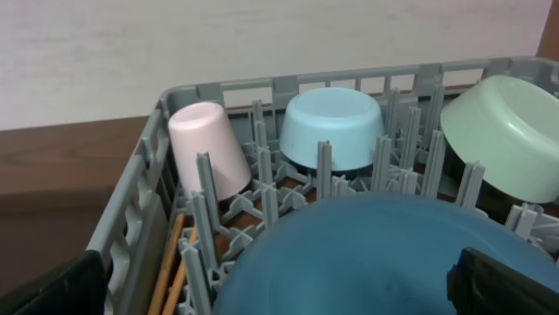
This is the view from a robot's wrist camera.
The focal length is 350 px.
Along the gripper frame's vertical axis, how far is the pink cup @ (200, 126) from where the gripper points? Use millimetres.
46 millimetres down

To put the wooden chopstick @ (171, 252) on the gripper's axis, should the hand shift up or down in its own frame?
down

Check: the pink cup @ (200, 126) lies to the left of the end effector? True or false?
true

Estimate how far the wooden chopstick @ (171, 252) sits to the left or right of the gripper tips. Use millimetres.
89 millimetres left

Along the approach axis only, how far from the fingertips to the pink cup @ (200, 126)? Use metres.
approx. 0.24 metres

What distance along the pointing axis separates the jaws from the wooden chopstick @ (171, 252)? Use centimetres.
approx. 17 centimetres

